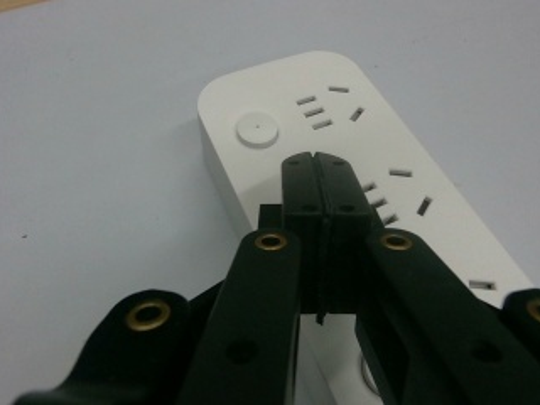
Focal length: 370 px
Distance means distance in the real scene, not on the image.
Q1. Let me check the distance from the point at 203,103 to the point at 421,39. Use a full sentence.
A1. Measured in 3D, the distance from the point at 203,103 to the point at 421,39 is 14.4cm.

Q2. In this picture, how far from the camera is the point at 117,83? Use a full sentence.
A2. The camera sees the point at 117,83 at a depth of 18.3cm.

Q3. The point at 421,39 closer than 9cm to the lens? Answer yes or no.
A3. no

